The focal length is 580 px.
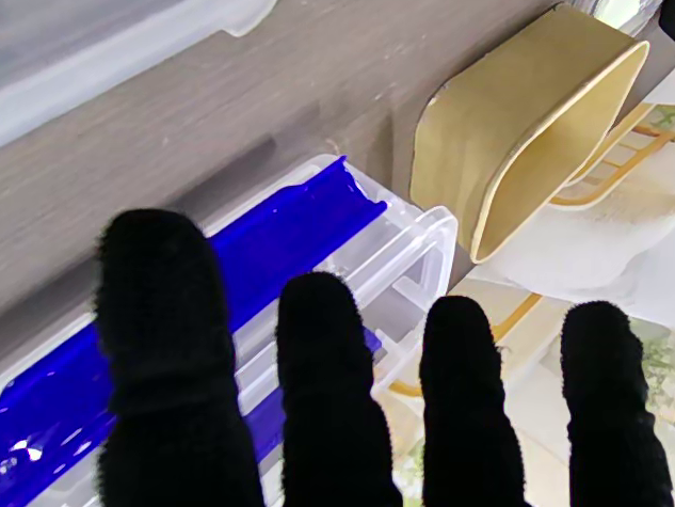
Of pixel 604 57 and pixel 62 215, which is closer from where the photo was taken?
pixel 62 215

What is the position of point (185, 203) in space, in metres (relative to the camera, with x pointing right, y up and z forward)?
(-0.052, 0.017, 0.224)

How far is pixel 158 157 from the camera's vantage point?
20.2 cm

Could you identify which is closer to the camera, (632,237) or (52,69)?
(52,69)

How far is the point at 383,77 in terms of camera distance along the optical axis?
0.27 metres

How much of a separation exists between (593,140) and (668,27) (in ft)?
0.78

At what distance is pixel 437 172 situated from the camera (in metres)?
0.33

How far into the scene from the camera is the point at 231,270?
8.47 inches

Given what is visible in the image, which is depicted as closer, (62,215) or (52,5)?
(52,5)

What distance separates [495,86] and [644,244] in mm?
380

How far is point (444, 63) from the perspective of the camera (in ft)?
0.98

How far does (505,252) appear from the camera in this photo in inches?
23.79

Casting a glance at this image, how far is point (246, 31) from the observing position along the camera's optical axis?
17.9cm

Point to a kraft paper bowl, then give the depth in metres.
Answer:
(514, 139), 0.292 metres

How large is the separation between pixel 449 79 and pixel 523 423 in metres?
0.32

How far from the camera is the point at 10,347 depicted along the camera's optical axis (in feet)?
0.68

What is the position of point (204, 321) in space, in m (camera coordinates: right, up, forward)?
(-0.016, -0.008, 0.075)

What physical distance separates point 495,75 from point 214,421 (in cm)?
29.0
